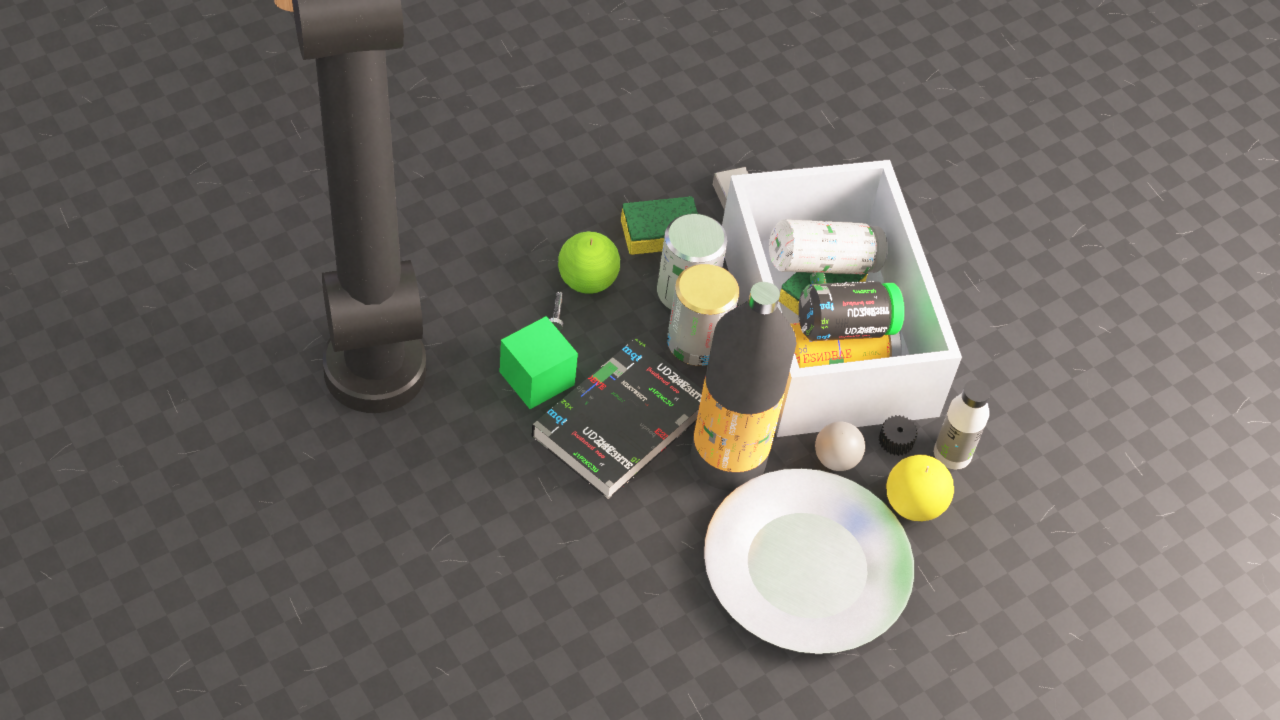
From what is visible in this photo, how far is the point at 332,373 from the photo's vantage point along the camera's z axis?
7.211ft

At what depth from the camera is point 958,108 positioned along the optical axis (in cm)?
257.8

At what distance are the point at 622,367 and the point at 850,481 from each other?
0.972 feet

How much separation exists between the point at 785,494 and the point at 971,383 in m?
0.243

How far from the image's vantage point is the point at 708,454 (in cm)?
215.2

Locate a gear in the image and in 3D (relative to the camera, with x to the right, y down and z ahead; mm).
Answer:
[898, 435], at (299, 87, 2227)

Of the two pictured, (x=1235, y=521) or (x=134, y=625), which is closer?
(x=134, y=625)

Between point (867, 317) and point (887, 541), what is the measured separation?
0.254m

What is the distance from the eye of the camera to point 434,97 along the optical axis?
8.232 feet

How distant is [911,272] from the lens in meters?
2.283

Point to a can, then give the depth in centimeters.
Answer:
(699,311), 220.4 centimeters

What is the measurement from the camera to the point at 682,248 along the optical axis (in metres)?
2.253

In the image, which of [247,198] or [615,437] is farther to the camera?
[247,198]

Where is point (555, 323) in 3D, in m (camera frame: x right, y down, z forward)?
(-0.101, -0.043, 2.290)

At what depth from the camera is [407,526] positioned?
6.984ft

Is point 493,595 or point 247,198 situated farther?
point 247,198

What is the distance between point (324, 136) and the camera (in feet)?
6.490

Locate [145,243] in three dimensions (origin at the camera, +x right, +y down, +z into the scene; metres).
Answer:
(-0.599, -0.141, 2.329)

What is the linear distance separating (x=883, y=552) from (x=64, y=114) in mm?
1168
